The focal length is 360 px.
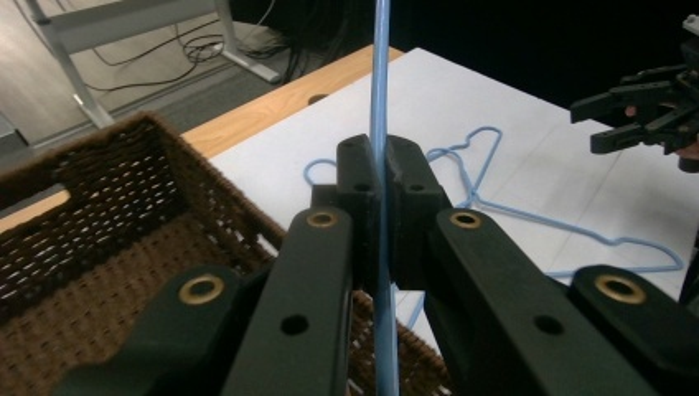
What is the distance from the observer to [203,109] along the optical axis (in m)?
1.641

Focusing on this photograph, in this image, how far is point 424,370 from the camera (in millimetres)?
201

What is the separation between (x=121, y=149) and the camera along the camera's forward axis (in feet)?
1.051

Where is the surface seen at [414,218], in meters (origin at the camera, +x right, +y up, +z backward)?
(0.016, -0.005, -0.087)

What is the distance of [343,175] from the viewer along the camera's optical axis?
0.096 m

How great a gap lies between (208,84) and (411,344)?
186.9 cm

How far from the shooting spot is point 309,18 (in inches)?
73.57

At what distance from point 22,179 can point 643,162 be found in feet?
2.285

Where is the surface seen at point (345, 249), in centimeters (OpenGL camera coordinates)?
(-0.1, -1.0, -7.1)

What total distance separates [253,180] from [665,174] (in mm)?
545

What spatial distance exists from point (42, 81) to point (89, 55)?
314mm

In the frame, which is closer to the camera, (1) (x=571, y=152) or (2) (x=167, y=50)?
(1) (x=571, y=152)

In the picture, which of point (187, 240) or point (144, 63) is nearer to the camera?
point (187, 240)

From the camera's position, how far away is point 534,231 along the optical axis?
406 mm

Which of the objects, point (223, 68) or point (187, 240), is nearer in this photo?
point (187, 240)

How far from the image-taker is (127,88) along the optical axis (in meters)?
1.726

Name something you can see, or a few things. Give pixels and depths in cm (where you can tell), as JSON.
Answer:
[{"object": "basket", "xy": [99, 231], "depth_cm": 35.0}, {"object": "wire", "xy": [379, 99]}]

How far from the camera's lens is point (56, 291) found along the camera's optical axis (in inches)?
12.74
